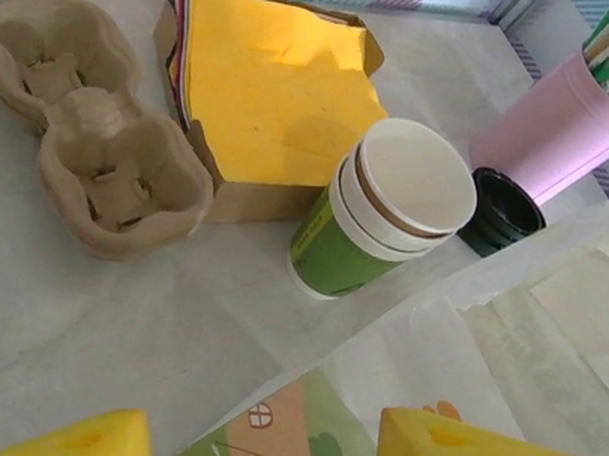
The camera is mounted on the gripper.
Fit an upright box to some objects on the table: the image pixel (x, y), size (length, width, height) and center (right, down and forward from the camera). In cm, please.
- cardboard cup carrier: [402, 191]; [8.2, 7.8, 14.3]; [4.2, 0.0, 44.1] cm
- green paper cup: [330, 257]; [7.1, 1.9, 9.8]; [1.6, 2.5, 44.0] cm

